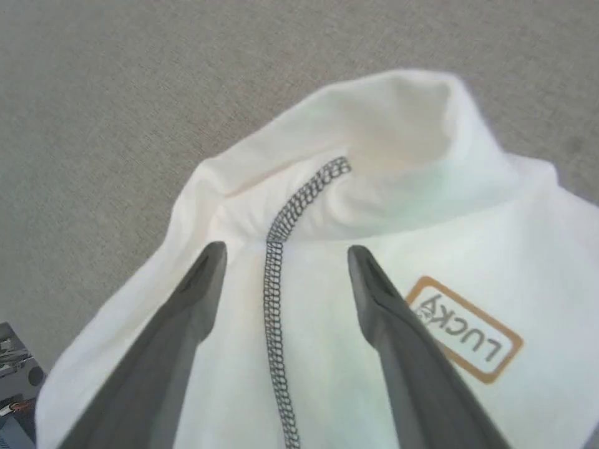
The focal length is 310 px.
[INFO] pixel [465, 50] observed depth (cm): 16.3
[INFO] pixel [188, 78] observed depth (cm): 18.0
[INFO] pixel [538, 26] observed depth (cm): 16.4
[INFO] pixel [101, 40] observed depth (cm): 20.0
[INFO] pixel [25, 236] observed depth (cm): 17.9
